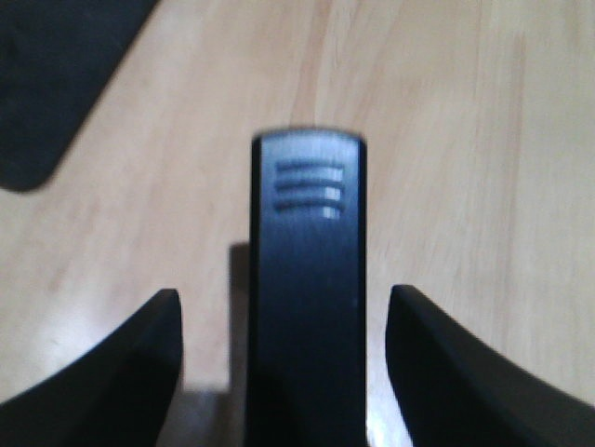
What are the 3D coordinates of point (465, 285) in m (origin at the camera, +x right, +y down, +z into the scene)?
(0.077, 0.035, 0.200)

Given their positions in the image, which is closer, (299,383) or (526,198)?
(299,383)

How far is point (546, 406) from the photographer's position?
6.8 cm

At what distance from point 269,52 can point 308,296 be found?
0.174 meters

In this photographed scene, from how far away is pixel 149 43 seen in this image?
0.803 feet

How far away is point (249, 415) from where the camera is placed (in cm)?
10.7

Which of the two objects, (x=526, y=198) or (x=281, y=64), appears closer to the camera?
(x=526, y=198)

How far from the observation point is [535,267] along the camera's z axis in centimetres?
20.3

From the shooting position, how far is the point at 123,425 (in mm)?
75

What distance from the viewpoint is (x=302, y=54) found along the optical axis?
0.250m

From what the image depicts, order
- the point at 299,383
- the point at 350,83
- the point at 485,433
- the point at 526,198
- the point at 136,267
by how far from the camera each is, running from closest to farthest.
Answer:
the point at 485,433 → the point at 299,383 → the point at 136,267 → the point at 526,198 → the point at 350,83

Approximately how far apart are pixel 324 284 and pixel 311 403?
2.7 centimetres

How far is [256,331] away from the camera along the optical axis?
11.0 cm

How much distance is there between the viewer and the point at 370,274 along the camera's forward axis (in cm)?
20.3

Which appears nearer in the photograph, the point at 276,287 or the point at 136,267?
the point at 276,287

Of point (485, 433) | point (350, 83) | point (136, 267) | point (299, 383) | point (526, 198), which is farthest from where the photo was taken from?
point (350, 83)

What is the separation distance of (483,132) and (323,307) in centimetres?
16.5

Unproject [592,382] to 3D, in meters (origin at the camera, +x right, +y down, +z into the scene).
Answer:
(0.121, 0.070, 0.183)

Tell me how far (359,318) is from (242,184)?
0.385 feet

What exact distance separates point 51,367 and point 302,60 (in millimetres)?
185

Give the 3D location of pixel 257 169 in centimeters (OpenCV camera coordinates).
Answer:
(-0.8, -0.9, 11.7)

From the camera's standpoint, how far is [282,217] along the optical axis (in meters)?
0.115

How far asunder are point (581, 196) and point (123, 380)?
0.720 ft
